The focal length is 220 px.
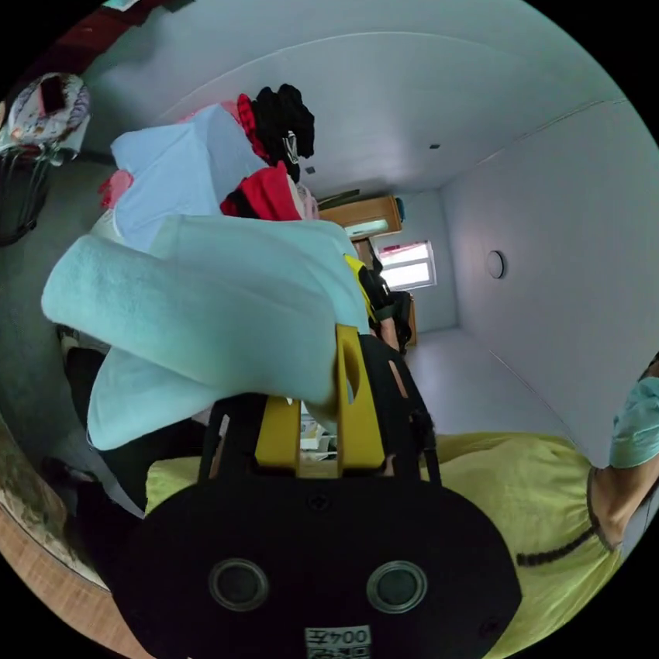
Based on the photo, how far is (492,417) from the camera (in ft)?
5.704

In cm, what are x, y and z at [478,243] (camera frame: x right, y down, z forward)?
(182.9, -104.5, 220.8)

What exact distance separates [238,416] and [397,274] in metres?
3.550

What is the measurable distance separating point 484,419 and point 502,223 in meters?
1.968

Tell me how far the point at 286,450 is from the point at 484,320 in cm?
324.5

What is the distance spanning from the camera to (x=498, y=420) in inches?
66.19

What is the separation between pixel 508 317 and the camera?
6.513 feet

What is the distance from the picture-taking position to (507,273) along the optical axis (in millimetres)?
1834

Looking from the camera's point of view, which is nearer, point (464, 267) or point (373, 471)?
point (373, 471)

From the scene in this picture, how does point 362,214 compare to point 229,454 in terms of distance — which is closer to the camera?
point 229,454

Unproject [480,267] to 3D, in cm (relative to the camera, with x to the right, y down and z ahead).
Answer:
(190.4, -76.9, 233.5)

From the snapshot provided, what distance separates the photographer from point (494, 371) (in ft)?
7.279

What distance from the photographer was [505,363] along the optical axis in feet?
7.240

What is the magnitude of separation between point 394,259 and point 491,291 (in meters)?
1.523

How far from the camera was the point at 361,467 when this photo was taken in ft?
0.202

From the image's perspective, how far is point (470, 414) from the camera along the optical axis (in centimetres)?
189.0

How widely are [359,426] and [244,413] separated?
0.042 metres

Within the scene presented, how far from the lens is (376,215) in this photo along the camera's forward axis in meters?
2.526

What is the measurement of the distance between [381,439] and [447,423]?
2.367 metres

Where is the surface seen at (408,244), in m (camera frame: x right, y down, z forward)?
(1.219, -1.296, 3.117)

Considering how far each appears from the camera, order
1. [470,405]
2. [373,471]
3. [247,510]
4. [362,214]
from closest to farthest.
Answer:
[247,510] → [373,471] → [470,405] → [362,214]

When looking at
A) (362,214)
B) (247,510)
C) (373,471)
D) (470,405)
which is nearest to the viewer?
(247,510)

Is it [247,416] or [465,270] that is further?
[465,270]
